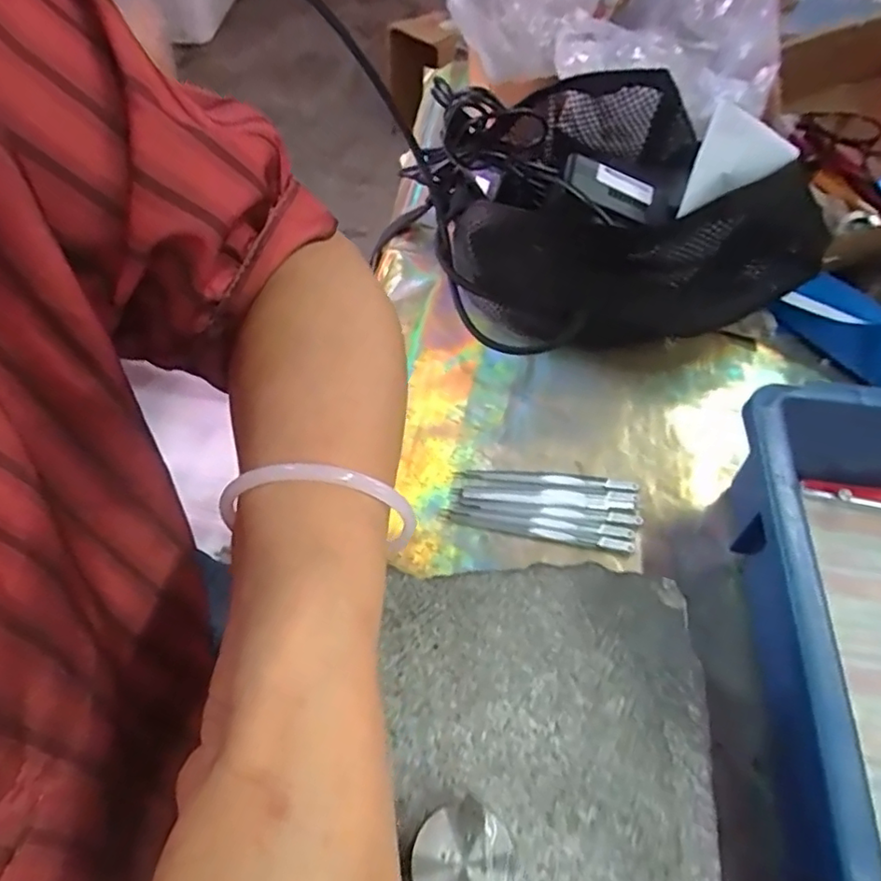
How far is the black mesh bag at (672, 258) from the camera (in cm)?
41.2
